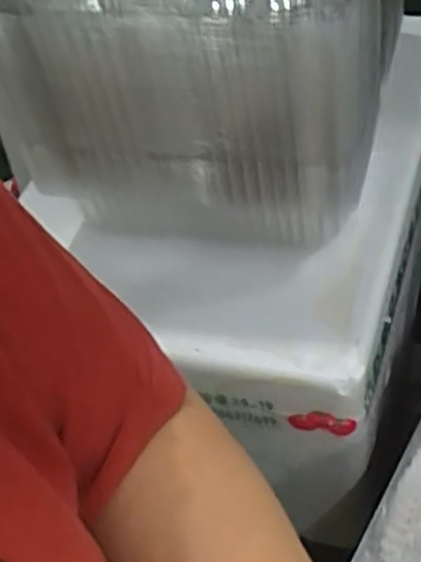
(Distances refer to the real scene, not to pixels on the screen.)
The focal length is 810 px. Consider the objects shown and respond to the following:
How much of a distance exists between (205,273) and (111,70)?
17.8 cm

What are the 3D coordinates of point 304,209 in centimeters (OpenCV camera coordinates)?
(7.7, -5.7, 66.6)

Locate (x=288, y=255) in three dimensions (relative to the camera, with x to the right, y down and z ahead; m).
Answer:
(0.069, -0.022, 0.715)

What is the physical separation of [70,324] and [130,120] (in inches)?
14.22

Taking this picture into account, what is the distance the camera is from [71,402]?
30.0 cm

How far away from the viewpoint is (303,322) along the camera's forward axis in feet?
2.154

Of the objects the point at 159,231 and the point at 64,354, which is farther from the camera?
the point at 159,231

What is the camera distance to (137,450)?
0.349 meters

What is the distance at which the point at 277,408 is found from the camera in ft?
2.123

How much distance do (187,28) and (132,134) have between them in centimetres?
9.8

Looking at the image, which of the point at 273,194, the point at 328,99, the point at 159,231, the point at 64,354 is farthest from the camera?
the point at 159,231

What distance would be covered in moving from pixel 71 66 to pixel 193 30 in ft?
0.324

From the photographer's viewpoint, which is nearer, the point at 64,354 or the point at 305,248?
the point at 64,354

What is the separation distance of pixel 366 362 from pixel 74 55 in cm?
30.8

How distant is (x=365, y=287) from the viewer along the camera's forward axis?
0.680 metres

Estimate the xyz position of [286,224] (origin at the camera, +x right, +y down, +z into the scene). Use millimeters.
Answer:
(64, -47, 692)

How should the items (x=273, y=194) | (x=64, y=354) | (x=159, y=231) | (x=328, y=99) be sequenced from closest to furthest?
(x=64, y=354) → (x=328, y=99) → (x=273, y=194) → (x=159, y=231)

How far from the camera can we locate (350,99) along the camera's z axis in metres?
0.609

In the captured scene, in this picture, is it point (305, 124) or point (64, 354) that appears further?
point (305, 124)

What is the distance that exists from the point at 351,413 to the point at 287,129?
0.218 m

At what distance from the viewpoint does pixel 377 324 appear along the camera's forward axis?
650 millimetres

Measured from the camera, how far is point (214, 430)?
15.18 inches

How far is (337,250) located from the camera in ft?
2.330
